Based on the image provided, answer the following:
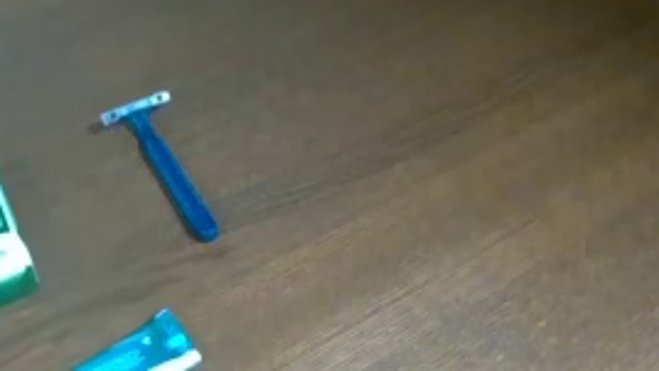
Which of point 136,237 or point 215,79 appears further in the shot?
point 215,79

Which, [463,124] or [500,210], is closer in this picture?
[500,210]

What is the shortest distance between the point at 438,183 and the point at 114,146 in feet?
0.650

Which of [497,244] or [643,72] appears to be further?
[643,72]

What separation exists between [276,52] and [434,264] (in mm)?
200

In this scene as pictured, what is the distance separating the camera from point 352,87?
0.525m

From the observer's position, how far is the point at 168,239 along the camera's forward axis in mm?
439

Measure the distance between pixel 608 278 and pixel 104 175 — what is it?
290 millimetres

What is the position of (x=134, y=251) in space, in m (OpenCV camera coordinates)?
(-0.107, 0.036, 0.434)

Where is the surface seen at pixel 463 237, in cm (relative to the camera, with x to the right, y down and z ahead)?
(7.3, 2.8, 44.3)

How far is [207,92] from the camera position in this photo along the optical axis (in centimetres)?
52.1

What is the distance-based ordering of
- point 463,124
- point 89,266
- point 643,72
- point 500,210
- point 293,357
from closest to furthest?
point 293,357 → point 89,266 → point 500,210 → point 463,124 → point 643,72

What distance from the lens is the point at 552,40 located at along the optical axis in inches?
21.96

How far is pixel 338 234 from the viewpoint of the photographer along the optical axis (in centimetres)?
44.3

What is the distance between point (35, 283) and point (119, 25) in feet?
0.747

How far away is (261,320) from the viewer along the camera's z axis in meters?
0.406

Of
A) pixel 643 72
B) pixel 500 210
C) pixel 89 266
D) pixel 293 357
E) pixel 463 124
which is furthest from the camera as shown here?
pixel 643 72

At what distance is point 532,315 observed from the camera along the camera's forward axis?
1.346 feet

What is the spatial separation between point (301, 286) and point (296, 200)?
5.9cm

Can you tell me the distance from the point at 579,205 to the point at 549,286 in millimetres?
61

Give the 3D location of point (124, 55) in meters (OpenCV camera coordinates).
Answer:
(-0.142, -0.090, 0.545)

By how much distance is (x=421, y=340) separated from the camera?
400 mm

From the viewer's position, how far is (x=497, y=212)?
45.5 centimetres
